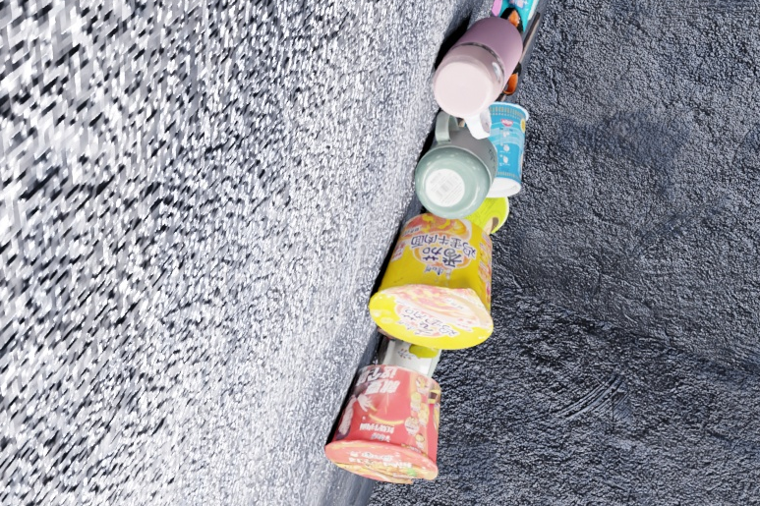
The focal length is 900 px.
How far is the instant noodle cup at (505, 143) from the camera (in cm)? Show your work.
Edges: (508, 102), (507, 197)
True size parallel to the image plane ≈ 13.0 cm
Size in the image = √((508 - 507)² + (197 - 102)²) = 95 px
Distance = focal length · true size / size in the image = 900 · 13.0 / 95 = 123.2 cm
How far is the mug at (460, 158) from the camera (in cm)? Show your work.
Edges: (468, 128), (433, 214)
True size parallel to the image plane ≈ 10.3 cm
Size in the image = √((468 - 433)² + (214 - 128)²) = 93 px
Distance = focal length · true size / size in the image = 900 · 10.3 / 93 = 99.7 cm
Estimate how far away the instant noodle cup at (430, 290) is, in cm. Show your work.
Edges: (430, 213), (430, 350)
True size parallel to the image plane ≈ 15.4 cm
Size in the image = 350 - 213 = 137 px
Distance = focal length · true size / size in the image = 900 · 15.4 / 137 = 101.2 cm
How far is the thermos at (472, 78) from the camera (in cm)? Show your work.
Edges: (497, 17), (456, 117)
True size parallel to the image plane ≈ 10.9 cm
Size in the image = √((497 - 456)² + (117 - 17)²) = 108 px
Distance = focal length · true size / size in the image = 900 · 10.9 / 108 = 90.8 cm
